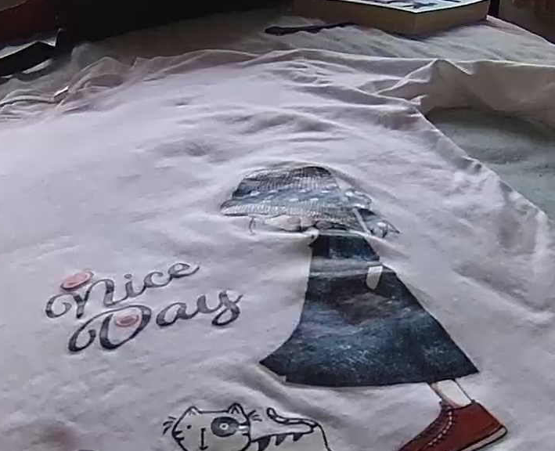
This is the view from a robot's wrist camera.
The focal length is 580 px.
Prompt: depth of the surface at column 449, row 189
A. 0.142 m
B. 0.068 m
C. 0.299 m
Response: C

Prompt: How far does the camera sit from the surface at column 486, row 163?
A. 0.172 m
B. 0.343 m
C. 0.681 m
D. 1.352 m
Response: B

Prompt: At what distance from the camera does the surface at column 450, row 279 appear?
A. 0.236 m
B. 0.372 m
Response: A

